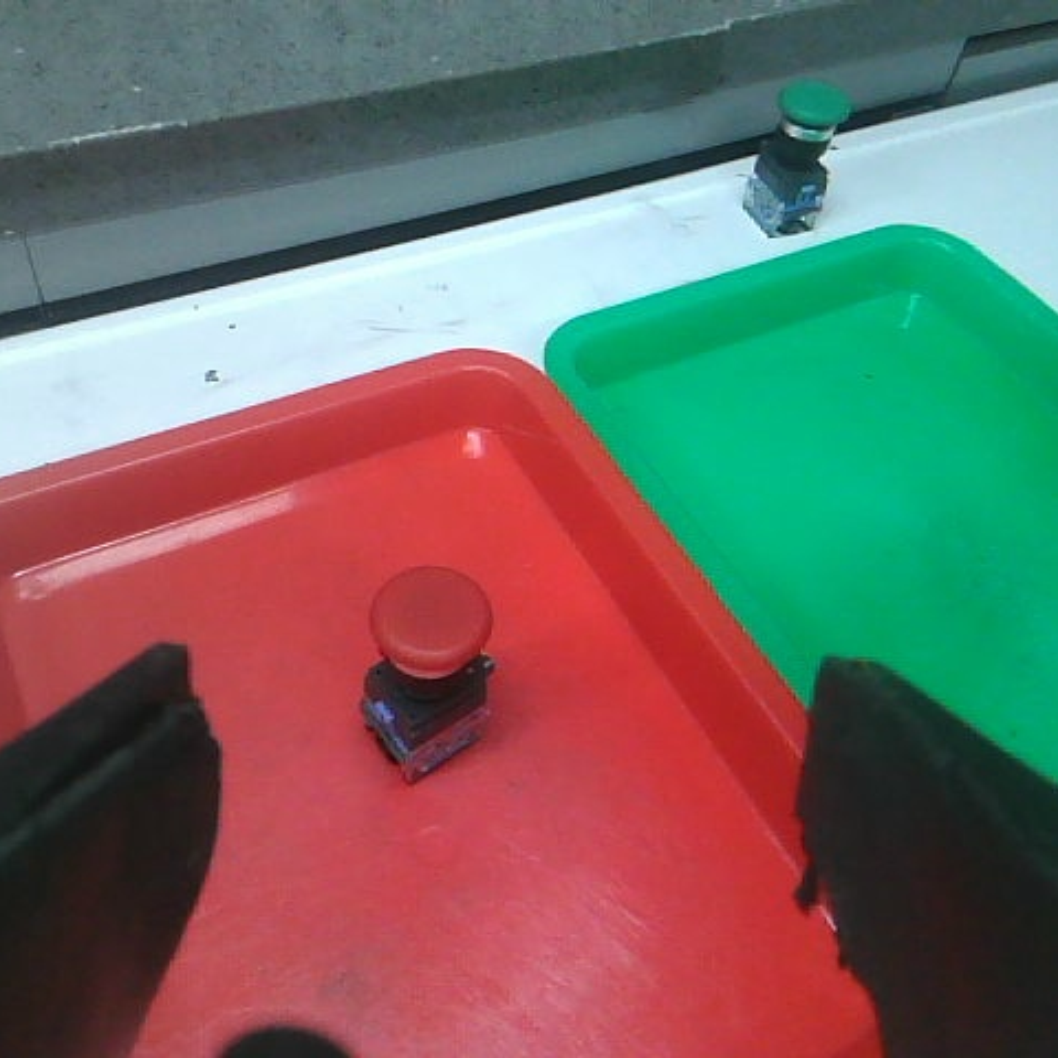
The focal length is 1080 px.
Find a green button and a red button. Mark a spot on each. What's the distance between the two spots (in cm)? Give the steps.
Green button: at (814, 104), depth: about 57.7 cm
Red button: at (430, 618), depth: about 33.2 cm
Offset in the image plane: about 30.3 cm
Depth offset = 57.7 - 33.2 = 24.5 cm
Total distance = sqrt(offset in the image plane^2 + depth offset^2) = sqrt(30.3^2 + 24.5^2) = 39.0 cm
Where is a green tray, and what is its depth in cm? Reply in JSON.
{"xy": [902, 463], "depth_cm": 50.5}
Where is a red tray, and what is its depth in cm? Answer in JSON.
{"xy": [574, 891], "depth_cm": 35.6}
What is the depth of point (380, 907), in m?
0.35
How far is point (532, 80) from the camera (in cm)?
54.2
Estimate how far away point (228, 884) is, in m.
0.35
